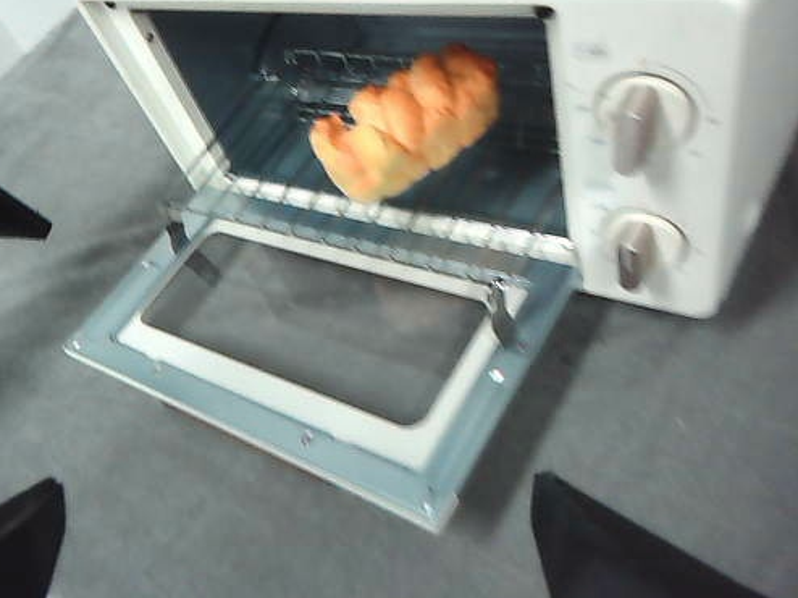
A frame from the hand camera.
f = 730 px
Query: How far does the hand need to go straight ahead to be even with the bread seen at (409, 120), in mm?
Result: 297 mm.
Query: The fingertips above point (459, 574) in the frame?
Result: Yes.
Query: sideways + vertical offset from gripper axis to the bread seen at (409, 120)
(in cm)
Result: 5.9 cm to the right and 3.3 cm up.
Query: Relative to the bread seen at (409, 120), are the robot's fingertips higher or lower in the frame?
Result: Lower.
